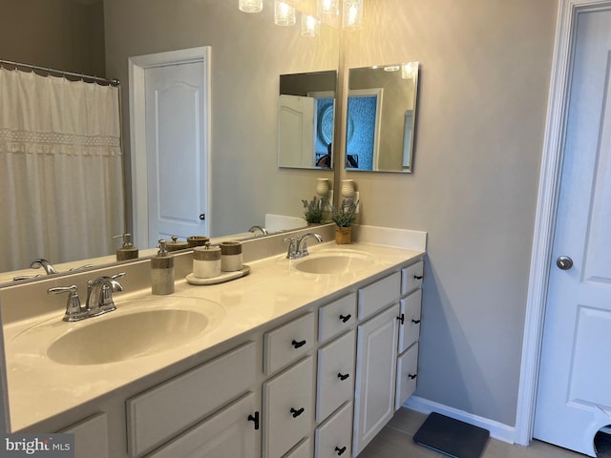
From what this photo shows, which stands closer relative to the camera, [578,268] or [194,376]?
[194,376]

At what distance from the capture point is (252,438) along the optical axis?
1287 millimetres

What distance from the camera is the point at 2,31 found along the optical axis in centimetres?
121

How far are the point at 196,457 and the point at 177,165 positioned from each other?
3.54ft

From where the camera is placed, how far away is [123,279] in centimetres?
150

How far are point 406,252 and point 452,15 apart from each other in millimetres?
1193

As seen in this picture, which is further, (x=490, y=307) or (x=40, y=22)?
(x=490, y=307)

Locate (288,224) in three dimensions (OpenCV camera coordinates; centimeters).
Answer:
(-9, -2, 235)

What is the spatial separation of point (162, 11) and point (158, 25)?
0.05m

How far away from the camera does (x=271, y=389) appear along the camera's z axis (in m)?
1.34

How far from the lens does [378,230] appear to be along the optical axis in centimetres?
251

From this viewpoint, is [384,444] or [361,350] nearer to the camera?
[361,350]

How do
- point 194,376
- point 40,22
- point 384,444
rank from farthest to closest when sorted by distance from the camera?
point 384,444 → point 40,22 → point 194,376

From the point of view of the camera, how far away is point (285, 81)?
7.47ft

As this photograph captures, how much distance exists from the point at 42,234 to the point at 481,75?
77.7 inches

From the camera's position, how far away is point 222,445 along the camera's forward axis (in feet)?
3.88

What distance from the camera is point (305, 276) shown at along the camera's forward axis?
1830 mm

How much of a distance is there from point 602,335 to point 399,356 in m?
0.93

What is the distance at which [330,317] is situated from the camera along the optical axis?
161 centimetres

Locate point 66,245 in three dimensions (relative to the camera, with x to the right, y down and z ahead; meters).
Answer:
(-0.75, 0.05, 1.40)

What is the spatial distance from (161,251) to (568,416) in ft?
6.76

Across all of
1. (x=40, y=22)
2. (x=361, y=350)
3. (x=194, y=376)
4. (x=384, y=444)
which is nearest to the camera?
(x=194, y=376)

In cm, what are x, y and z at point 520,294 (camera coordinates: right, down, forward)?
(105, 32, 217)
